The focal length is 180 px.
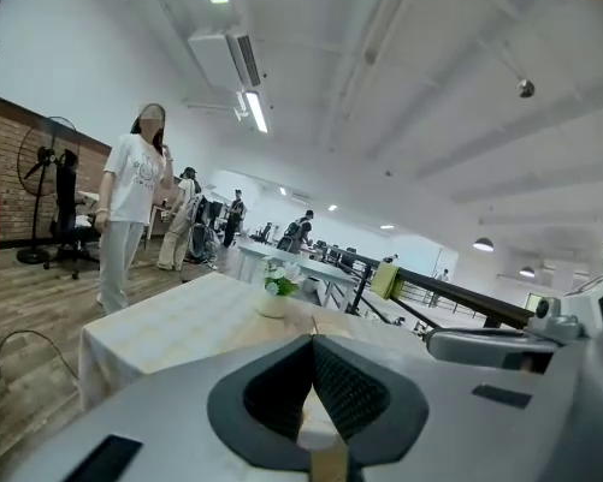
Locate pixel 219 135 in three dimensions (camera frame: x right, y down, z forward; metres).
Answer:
(-2.066, -2.692, 4.055)

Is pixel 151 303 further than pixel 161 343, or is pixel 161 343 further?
pixel 151 303

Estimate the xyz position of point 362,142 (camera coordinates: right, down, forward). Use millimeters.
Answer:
(1388, -2275, 3777)

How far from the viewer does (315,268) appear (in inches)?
72.28

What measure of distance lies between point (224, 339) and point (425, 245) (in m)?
5.689

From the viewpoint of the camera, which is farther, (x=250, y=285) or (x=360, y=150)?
(x=360, y=150)

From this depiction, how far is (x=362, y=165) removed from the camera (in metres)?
4.348

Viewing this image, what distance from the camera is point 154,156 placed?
1.034 m

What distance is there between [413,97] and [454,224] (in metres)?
3.892

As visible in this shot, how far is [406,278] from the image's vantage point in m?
1.145

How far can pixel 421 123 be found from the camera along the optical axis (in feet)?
8.432

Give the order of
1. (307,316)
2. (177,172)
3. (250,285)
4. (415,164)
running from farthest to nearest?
(415,164), (177,172), (250,285), (307,316)

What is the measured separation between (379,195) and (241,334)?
4788 millimetres

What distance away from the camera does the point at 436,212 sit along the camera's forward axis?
4344mm

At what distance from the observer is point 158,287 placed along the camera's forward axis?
177.2 centimetres

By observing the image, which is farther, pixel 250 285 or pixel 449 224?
pixel 449 224

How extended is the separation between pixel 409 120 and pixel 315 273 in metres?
3.192

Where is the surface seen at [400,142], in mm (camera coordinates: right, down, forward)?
(2061, -2108, 3307)

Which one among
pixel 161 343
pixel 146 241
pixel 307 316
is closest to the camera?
pixel 161 343

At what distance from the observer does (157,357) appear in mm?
228

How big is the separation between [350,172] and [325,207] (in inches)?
52.82

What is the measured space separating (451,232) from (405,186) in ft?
6.571

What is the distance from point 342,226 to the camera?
5.397 meters
